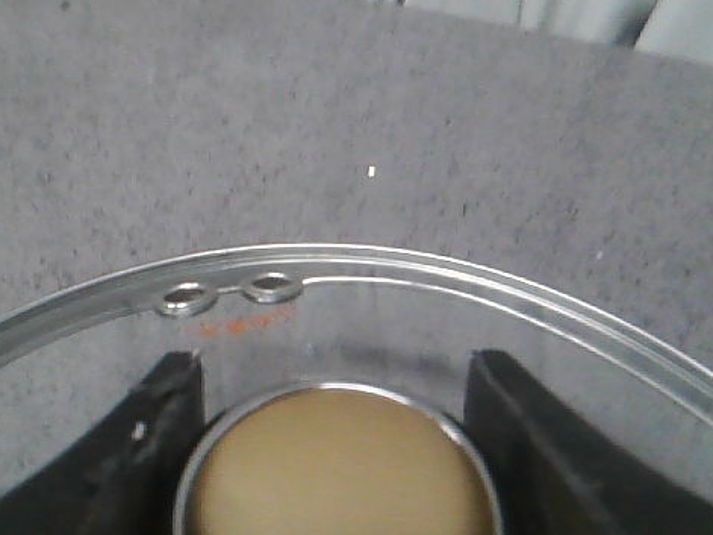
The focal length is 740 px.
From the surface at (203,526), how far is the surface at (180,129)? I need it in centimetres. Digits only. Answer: 32
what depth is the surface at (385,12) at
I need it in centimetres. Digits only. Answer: 48
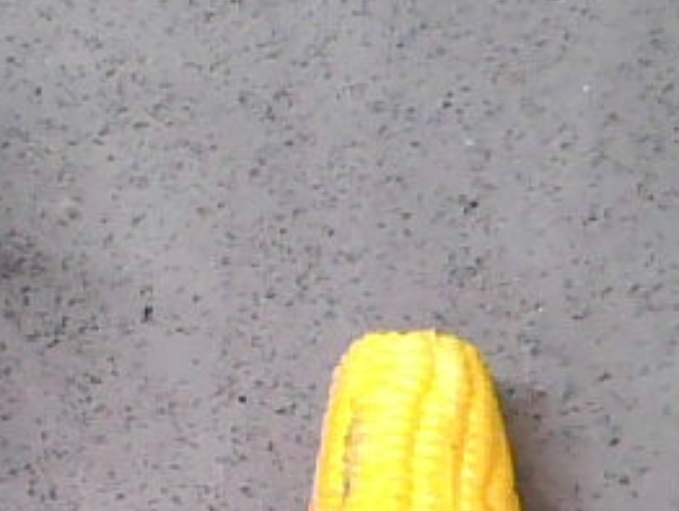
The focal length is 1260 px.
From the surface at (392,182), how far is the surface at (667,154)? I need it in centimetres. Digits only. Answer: 8
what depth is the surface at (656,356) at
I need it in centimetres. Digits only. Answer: 34
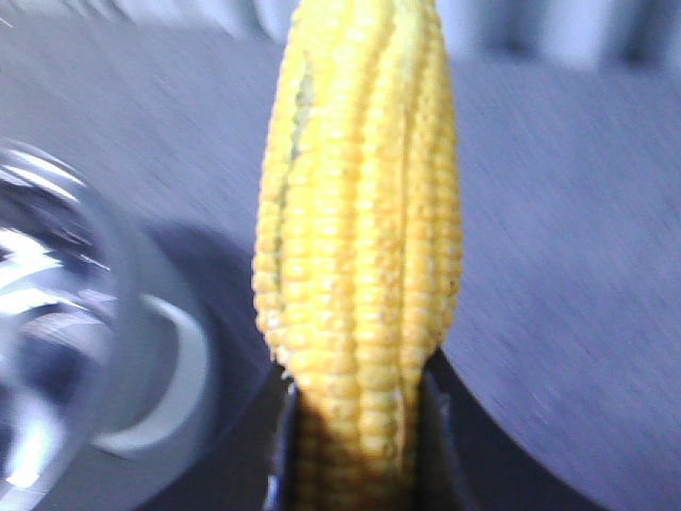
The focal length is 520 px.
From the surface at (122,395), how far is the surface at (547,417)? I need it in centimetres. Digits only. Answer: 25
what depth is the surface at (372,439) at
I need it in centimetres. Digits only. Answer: 8
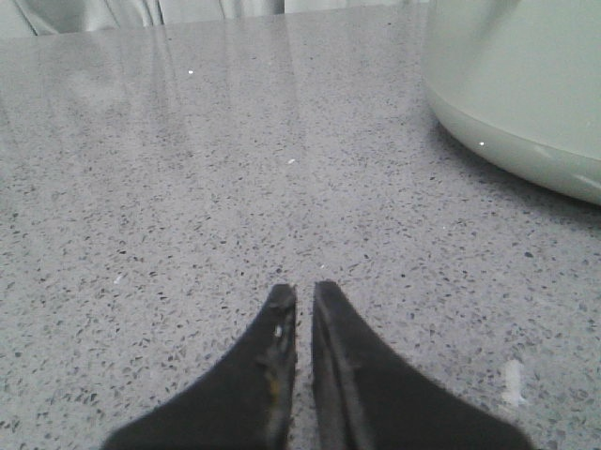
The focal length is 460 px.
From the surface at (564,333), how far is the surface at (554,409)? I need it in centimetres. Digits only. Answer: 3
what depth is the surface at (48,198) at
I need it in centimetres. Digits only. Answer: 26
